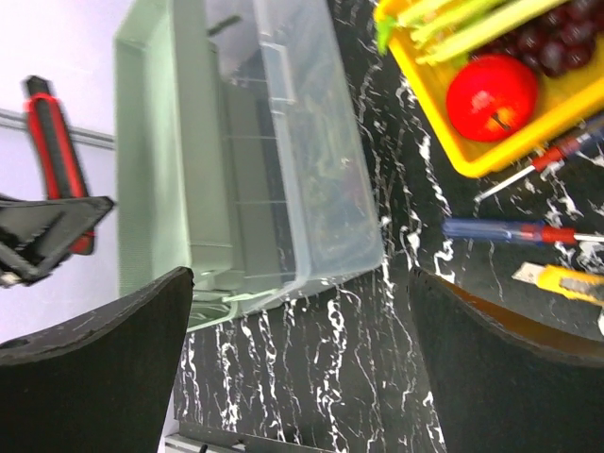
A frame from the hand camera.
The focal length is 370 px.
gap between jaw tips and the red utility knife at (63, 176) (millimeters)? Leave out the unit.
279
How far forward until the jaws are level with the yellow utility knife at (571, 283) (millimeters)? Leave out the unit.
87
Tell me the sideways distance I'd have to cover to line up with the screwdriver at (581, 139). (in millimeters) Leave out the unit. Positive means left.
-241
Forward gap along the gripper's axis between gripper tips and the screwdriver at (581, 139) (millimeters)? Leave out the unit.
181
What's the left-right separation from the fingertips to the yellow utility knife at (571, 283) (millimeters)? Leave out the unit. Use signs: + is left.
-232
